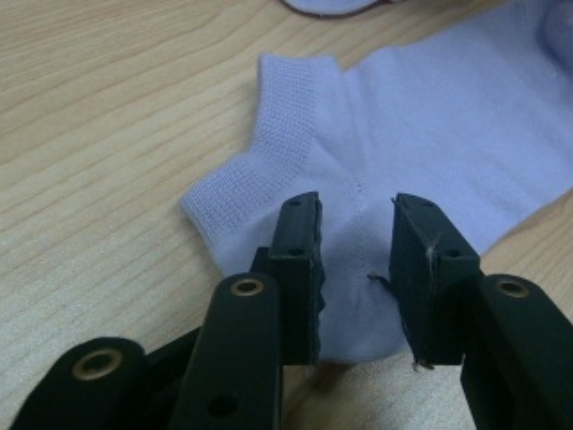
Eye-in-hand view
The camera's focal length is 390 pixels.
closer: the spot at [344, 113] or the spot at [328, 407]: The spot at [328, 407].
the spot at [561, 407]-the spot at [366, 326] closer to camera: The spot at [561, 407].
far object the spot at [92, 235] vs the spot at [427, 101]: The spot at [427, 101].
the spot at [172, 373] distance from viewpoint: 2.6 inches.
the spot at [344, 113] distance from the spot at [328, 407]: 3.4 inches.
